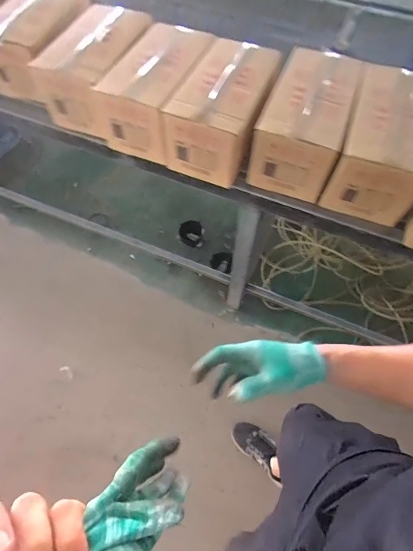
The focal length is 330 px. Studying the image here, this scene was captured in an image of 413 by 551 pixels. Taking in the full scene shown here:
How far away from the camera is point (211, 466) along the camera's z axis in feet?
4.070

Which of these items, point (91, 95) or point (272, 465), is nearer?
point (91, 95)

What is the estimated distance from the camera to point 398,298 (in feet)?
4.733

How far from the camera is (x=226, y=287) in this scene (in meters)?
1.540

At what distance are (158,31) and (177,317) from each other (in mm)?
1022

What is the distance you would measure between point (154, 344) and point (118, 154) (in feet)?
2.615

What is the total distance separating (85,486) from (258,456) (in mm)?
624

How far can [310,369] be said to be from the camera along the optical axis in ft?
1.393

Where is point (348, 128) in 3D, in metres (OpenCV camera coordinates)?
(0.325, -0.339, 0.762)

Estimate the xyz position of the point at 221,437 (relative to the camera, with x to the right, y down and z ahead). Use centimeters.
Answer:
(5.8, 62.2, 127.5)

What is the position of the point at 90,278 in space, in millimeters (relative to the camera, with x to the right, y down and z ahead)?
(-548, 16, 1562)

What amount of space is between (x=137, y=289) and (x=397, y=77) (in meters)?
1.213

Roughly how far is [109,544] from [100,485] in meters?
1.135

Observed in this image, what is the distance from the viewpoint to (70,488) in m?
1.178

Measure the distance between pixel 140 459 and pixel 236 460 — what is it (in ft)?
3.632

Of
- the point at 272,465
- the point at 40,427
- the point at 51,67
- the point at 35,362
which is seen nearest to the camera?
the point at 51,67

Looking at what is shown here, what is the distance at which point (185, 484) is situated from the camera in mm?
313

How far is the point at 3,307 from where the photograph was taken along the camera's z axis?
5.121 ft

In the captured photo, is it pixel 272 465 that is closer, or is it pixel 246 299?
pixel 272 465

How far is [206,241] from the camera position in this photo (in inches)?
65.19

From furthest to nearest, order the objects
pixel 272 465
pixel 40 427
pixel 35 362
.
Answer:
pixel 35 362 → pixel 40 427 → pixel 272 465

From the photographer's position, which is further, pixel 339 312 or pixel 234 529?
pixel 339 312

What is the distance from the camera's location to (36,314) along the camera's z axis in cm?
154.0
